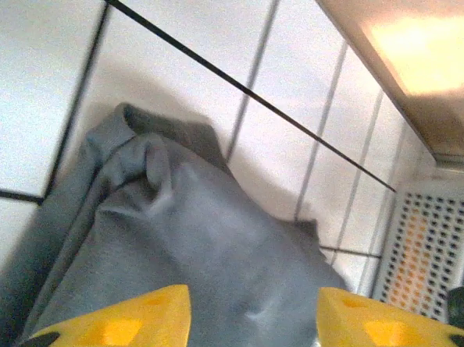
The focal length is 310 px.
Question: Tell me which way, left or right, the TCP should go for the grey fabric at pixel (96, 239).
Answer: Pretty sure it's left.

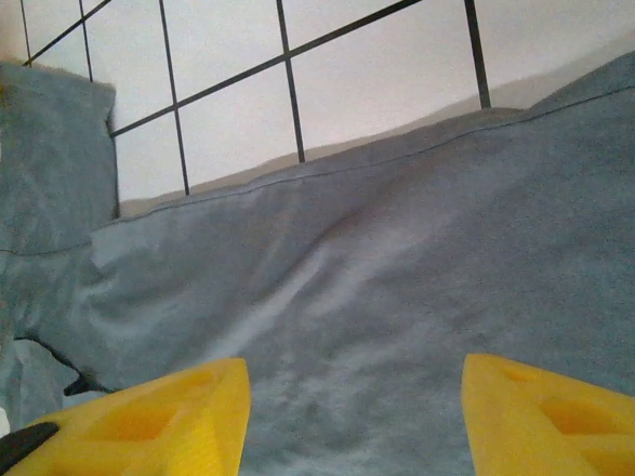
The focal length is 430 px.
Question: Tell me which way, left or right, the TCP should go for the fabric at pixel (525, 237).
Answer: Pretty sure it's right.

